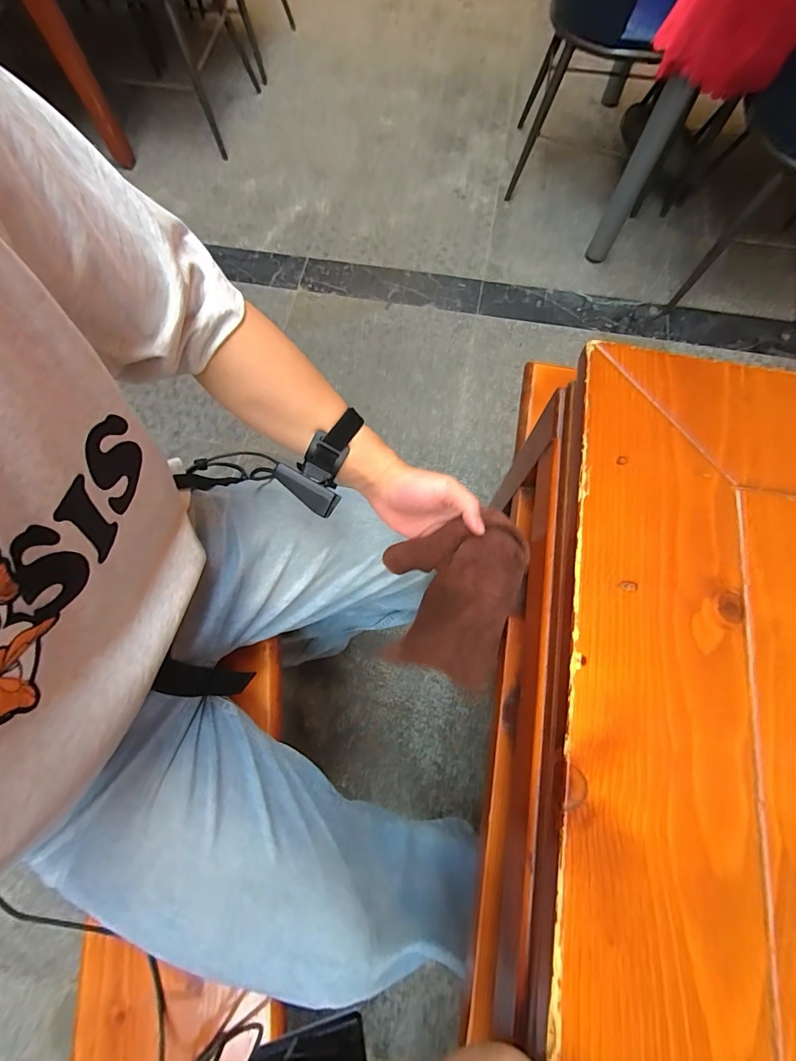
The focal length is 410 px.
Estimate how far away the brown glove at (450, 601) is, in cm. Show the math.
Opposite edges: (483, 509), (483, 691)
Physical size ≈ 20.9 cm
Apparent size = 691 - 509 = 182 px
Depth = focal length · physical size / apparent size = 410 · 20.9 / 182 = 47.1 cm
